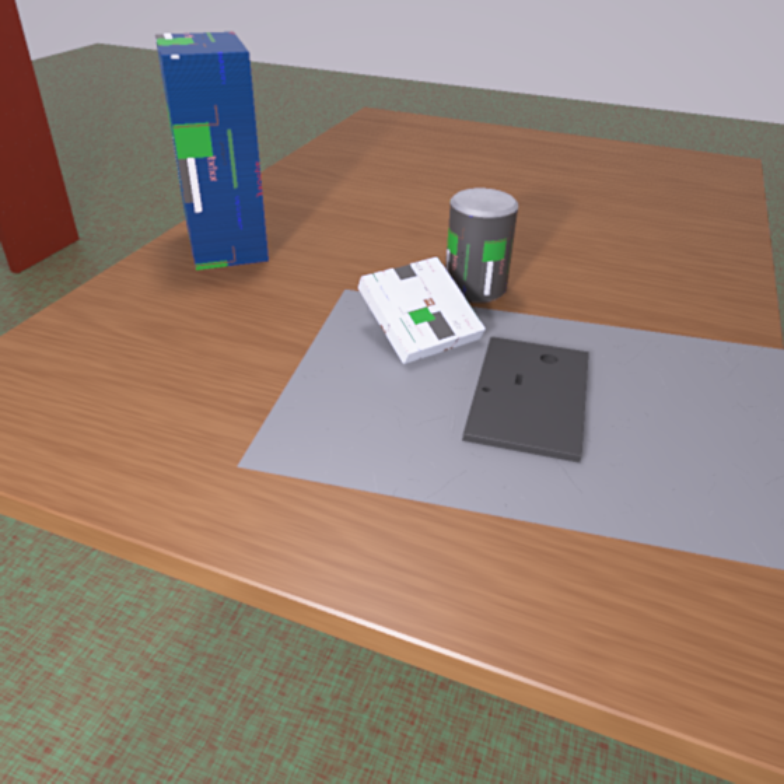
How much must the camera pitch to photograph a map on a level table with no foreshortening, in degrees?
53 deg
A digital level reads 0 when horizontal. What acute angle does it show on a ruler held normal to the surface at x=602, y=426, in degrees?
90 deg
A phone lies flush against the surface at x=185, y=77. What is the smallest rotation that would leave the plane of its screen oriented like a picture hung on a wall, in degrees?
0 deg
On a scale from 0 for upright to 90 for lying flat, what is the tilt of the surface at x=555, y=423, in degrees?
90 deg
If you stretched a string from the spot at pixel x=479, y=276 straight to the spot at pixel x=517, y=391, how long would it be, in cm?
17.8 cm
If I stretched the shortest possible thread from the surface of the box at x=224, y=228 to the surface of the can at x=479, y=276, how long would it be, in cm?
22.2 cm
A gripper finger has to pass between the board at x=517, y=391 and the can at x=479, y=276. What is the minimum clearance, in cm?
8.0 cm
